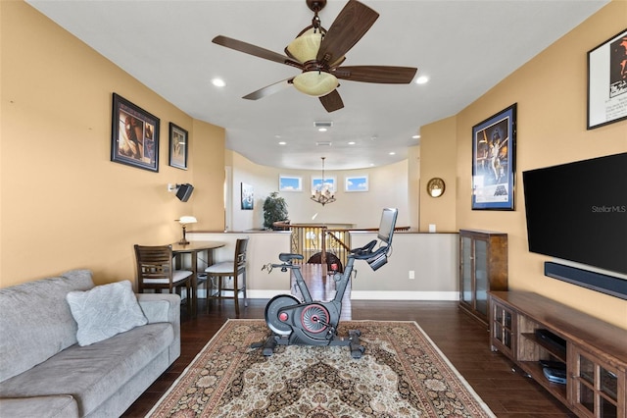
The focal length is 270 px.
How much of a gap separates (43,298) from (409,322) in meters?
3.50

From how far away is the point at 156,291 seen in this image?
11.1ft

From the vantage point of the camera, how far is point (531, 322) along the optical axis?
7.36ft

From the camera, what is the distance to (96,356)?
1717 millimetres

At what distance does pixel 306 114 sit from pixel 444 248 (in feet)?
9.92

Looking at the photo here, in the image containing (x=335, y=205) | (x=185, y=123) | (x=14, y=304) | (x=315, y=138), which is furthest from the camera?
(x=335, y=205)

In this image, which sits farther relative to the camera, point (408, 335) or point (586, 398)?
point (408, 335)

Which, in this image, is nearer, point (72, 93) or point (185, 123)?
point (72, 93)

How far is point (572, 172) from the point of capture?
2.08 meters

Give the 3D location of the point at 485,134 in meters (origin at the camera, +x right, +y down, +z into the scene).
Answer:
(2.26, -0.97, 3.49)

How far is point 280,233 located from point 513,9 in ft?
11.9

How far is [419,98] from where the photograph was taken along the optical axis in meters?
3.56

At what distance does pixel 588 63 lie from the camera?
2.12m

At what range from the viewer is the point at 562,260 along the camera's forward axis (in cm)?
231

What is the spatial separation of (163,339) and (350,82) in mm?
3151

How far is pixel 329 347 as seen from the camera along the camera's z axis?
105 inches

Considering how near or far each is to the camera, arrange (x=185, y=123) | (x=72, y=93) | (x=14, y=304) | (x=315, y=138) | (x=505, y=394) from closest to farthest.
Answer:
1. (x=14, y=304)
2. (x=505, y=394)
3. (x=72, y=93)
4. (x=185, y=123)
5. (x=315, y=138)

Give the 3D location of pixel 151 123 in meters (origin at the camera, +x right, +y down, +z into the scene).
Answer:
(-2.07, -1.09, 3.38)

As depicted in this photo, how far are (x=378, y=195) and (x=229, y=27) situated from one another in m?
8.38

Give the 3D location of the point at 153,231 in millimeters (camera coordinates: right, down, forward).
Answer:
(-2116, 291, 3504)

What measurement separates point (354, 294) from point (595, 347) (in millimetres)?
2883

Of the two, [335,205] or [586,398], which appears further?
[335,205]

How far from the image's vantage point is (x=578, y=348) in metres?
1.68
